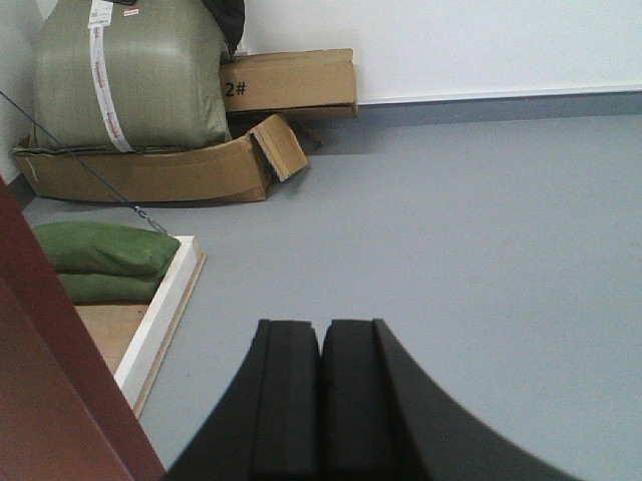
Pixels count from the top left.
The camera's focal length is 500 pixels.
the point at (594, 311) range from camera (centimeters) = 126
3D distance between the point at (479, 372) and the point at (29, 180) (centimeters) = 172
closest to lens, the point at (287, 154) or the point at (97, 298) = point at (97, 298)
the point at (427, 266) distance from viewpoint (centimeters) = 146
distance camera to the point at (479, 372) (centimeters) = 115
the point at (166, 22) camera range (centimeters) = 160
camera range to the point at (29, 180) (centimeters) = 190
